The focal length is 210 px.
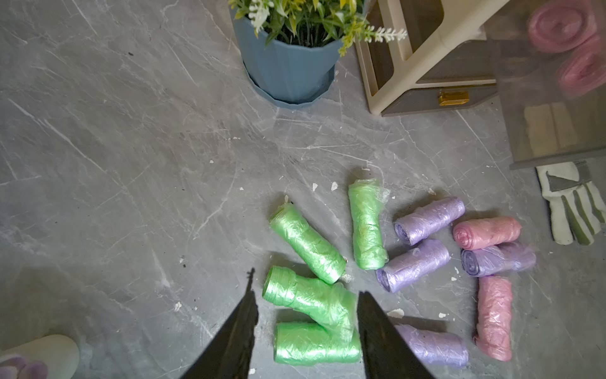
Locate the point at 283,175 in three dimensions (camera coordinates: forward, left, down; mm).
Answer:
(291, 29, -11)

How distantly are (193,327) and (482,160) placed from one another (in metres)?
0.500

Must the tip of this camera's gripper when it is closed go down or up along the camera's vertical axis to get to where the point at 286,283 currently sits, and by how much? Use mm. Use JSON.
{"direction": "down", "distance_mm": 54}

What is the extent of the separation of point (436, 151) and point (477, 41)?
18.6cm

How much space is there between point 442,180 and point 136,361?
0.464 meters

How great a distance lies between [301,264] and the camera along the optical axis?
0.279 m

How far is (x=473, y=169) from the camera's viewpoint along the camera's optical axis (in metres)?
0.367

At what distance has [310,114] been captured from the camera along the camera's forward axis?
1.025 feet

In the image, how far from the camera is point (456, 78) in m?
0.255

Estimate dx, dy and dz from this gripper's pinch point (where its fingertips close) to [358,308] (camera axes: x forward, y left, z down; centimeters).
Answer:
(0.1, -2.4, 0.2)

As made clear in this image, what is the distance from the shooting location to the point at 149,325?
234mm

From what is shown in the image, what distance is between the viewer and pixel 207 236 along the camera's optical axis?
259 millimetres

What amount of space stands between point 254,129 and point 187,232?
148 mm

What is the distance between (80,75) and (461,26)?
0.407 meters

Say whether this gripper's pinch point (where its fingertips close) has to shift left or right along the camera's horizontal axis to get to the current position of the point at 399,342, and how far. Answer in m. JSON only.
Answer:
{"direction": "right", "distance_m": 0.030}

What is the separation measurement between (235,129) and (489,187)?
16.92 inches

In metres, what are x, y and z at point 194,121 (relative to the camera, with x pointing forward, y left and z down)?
(0.274, 0.143, -0.075)

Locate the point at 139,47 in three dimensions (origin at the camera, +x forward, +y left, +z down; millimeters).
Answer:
(272, 212, -164)

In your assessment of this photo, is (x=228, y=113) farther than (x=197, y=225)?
Yes

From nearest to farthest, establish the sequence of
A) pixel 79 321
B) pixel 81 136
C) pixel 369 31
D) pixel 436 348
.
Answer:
1. pixel 369 31
2. pixel 79 321
3. pixel 81 136
4. pixel 436 348

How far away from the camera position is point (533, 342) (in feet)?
1.130

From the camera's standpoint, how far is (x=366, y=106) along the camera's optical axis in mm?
336

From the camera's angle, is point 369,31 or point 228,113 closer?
point 369,31

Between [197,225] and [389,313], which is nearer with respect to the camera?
[197,225]

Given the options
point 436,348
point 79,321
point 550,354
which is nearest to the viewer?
point 79,321

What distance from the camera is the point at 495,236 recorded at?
315mm

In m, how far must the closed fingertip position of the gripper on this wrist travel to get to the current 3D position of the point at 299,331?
0.178
